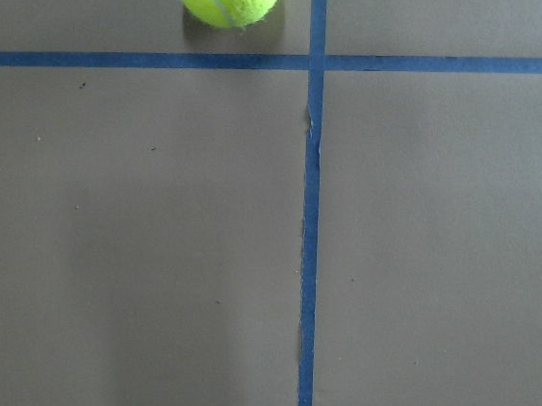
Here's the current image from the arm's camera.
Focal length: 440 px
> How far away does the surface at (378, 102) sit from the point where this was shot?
0.302 metres
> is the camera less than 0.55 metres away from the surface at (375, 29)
Yes
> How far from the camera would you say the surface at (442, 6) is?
0.298 metres
